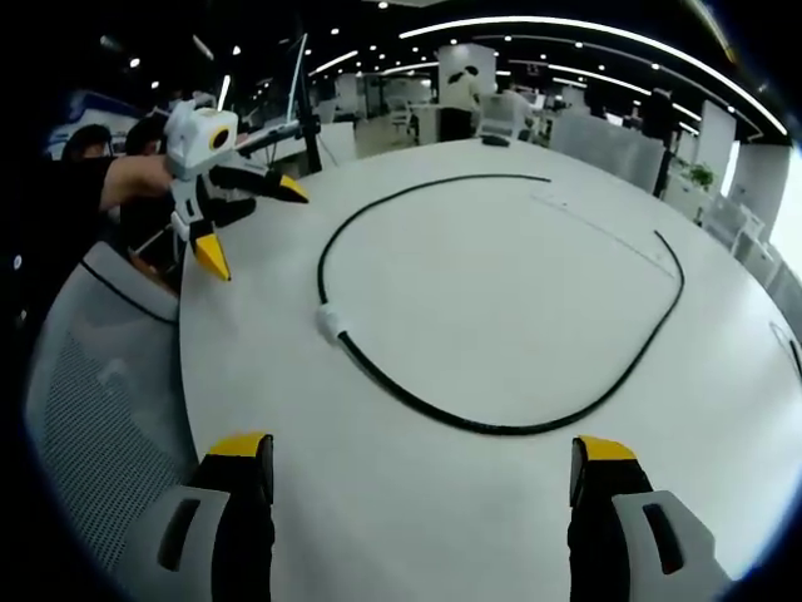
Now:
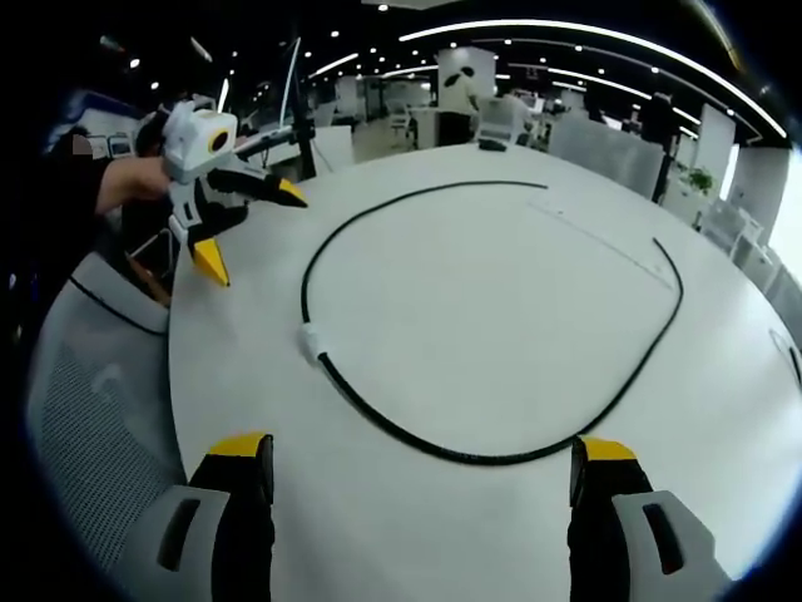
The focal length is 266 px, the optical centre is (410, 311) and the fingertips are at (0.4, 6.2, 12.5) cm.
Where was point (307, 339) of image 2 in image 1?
[326, 319]
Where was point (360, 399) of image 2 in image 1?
[381, 375]
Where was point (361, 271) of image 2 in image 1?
[373, 258]
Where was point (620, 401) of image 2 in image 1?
[621, 388]
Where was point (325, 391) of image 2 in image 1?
[344, 370]
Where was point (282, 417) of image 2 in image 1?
[292, 407]
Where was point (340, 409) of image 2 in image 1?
[353, 392]
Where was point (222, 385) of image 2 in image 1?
[230, 378]
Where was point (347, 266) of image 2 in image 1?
[359, 254]
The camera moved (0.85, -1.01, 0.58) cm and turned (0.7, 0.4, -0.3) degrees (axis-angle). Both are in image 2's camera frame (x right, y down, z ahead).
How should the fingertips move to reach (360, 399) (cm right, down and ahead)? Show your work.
Match in image 1: (381, 375)
Lens distortion: too large to triangulate
Estimated depth ~ 17.4 cm
Right of the camera ~ -3.5 cm
Down from the camera ~ 6.0 cm
From the fingertips = (right, down, depth) - fingertips = (-3.5, 6.0, 17.4) - (0.4, 6.2, 12.5) = (-3.9, -0.2, 4.9) cm
If I closed now, would that point be between the fingertips? no
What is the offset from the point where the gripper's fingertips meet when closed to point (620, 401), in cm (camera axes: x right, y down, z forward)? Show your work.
Match in image 1: (621, 388)
Lens distortion: too large to triangulate
Estimated depth ~ 15.6 cm
Right of the camera ~ 17.0 cm
Down from the camera ~ 7.3 cm
From the fingertips = (right, down, depth) - fingertips = (17.0, 7.3, 15.6) - (0.4, 6.2, 12.5) = (16.6, 1.1, 3.1) cm
If I closed now, would that point be between the fingertips? no
